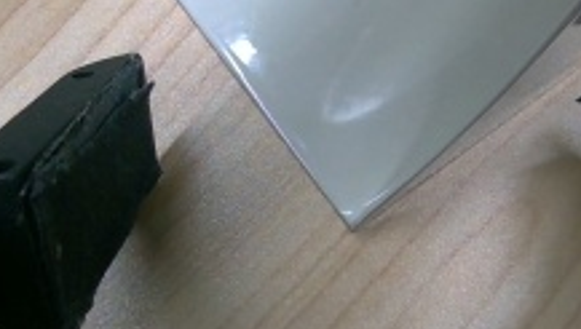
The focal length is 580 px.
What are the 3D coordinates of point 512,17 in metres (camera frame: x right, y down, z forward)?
(0.041, -0.027, 0.101)

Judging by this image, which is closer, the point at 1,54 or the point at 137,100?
the point at 137,100

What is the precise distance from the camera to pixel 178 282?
9.8cm

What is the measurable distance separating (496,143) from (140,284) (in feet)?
0.214

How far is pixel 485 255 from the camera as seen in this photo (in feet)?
0.314

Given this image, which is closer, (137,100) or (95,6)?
(137,100)

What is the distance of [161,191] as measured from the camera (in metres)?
0.104

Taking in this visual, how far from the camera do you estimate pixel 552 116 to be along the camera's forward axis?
0.102 metres

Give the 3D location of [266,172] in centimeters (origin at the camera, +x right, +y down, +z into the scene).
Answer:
(-0.4, 0.1, 10.3)

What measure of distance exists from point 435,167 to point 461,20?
0.027 m

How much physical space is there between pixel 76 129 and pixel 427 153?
5.8 centimetres

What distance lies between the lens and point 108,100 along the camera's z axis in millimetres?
81

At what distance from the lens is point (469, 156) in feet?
0.332

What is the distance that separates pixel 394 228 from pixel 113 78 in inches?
1.99

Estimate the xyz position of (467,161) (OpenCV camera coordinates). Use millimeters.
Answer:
(31, -1, 101)

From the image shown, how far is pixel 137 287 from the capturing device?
9.9 centimetres

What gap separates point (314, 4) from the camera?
0.104 m

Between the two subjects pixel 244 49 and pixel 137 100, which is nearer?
pixel 137 100

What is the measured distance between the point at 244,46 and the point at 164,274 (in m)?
0.043

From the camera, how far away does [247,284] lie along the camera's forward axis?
9.8cm

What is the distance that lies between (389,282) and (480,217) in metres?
0.019
